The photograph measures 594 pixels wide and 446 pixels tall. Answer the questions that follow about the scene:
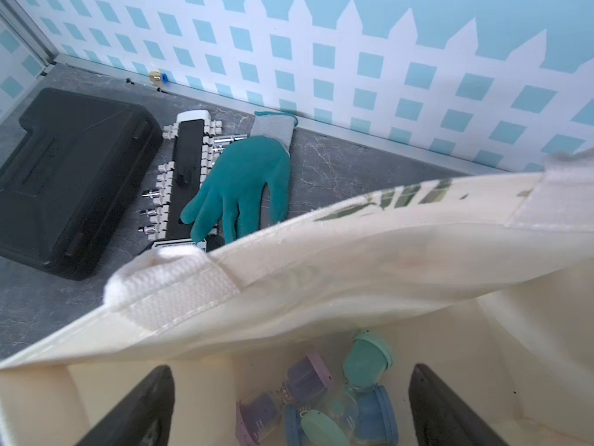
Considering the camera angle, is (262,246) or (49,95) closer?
(262,246)

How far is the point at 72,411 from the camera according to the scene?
0.355 feet

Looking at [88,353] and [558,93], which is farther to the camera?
[558,93]

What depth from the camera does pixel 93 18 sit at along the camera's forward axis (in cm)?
49.2

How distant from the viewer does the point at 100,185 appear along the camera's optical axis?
1.202ft

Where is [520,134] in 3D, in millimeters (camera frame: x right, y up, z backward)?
(273, 101, -363)

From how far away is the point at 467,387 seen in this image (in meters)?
0.29

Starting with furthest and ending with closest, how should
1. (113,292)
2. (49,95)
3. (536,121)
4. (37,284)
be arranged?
1. (49,95)
2. (37,284)
3. (536,121)
4. (113,292)

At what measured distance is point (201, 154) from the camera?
0.43 m

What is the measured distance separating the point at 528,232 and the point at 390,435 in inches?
8.52

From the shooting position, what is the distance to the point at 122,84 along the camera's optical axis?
1.717 ft

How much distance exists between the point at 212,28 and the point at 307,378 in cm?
43.6

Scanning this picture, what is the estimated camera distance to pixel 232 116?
1.544 ft

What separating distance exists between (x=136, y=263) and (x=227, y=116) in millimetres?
413

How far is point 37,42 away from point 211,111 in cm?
43.3

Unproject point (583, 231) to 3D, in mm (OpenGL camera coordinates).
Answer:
(115, -3, -120)

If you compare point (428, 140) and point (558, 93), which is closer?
point (558, 93)

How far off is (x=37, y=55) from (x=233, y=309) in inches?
30.80

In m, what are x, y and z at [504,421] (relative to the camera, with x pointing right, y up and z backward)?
(0.193, -0.172, -0.277)

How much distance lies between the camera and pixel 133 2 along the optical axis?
0.43 metres

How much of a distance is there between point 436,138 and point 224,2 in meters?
0.33

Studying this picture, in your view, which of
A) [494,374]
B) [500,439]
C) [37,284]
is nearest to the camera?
[500,439]

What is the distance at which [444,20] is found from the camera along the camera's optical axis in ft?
0.97
